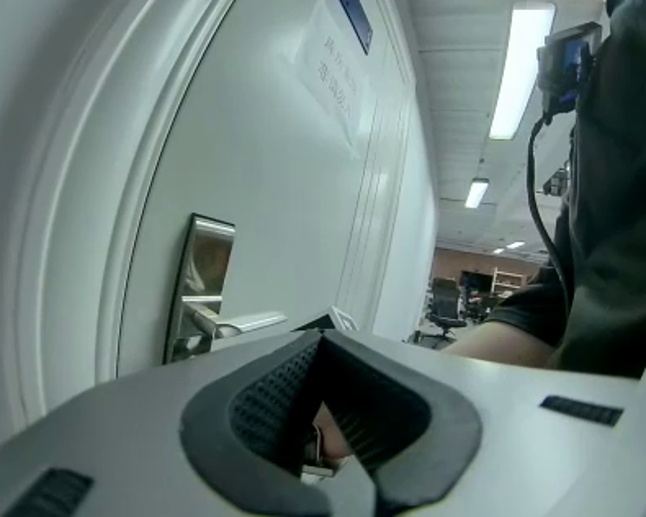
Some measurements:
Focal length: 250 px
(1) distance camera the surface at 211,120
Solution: 0.264 meters
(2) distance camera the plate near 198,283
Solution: 0.304 meters
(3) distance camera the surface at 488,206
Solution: 3.190 meters
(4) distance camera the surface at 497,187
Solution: 2.966 meters
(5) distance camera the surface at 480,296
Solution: 4.418 meters
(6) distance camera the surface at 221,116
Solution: 0.275 meters
